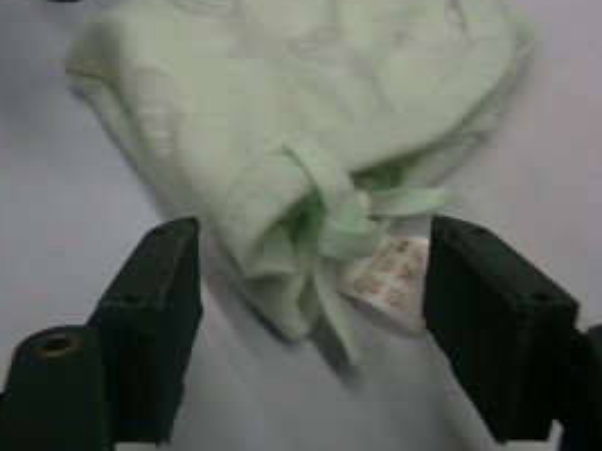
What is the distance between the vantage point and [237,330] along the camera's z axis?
0.113 meters

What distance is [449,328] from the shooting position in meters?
0.082

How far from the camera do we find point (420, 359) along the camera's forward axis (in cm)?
10.9

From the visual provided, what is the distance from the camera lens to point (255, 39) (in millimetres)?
138

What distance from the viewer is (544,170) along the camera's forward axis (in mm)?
133

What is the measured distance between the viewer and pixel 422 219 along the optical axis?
0.127m

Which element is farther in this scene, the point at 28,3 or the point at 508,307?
the point at 28,3

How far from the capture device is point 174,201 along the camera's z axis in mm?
128

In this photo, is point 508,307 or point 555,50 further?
point 555,50

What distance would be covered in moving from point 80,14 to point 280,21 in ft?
0.267

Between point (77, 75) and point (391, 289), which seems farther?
point (77, 75)

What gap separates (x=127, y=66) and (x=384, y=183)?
0.256 ft

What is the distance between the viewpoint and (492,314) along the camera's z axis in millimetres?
70

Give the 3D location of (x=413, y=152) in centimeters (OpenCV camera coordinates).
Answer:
(2.9, -1.9, 12.8)

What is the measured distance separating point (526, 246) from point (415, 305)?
3.2 centimetres

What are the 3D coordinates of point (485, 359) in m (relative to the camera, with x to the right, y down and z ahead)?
(0.026, 0.019, 0.071)

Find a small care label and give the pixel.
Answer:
(388, 276)
